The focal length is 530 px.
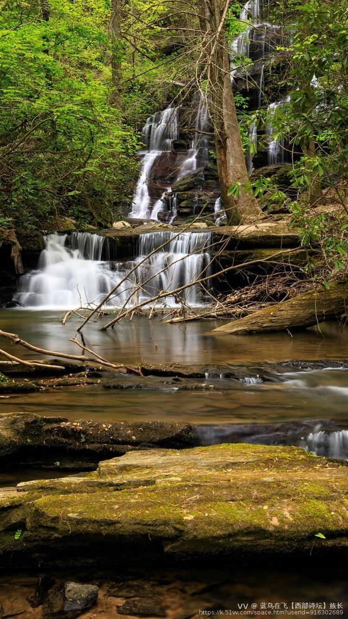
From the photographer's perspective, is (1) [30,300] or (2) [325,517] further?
(1) [30,300]

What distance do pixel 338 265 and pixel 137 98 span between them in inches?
758

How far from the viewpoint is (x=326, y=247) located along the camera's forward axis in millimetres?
8172

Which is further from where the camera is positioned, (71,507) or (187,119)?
(187,119)

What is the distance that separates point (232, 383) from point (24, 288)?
10.8m

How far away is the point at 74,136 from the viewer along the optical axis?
12.8 metres

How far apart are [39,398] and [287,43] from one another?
24.4 m

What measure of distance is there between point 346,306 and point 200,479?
7.46 meters

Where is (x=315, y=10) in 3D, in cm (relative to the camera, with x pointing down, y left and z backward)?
(-287, -136, -506)

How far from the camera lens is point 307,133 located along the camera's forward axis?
5.38 m

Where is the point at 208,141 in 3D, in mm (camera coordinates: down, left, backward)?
(-8753, -1804, -27484)

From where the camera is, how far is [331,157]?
249 inches

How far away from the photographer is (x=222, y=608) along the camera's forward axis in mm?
2557

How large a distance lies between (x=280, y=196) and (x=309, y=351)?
306 cm

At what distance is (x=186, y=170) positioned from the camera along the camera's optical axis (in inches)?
1033

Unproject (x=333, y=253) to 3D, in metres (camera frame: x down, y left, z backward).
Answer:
(-1.05, -3.00, -9.89)

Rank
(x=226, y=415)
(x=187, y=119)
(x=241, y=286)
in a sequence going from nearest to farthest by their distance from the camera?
(x=226, y=415), (x=241, y=286), (x=187, y=119)

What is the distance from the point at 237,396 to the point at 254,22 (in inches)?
1164

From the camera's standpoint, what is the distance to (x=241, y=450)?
3.98 m

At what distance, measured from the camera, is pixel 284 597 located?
262 cm

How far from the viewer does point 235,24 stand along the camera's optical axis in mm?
21000

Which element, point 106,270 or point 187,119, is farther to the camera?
point 187,119

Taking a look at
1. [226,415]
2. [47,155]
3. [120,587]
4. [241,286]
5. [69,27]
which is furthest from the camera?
[69,27]
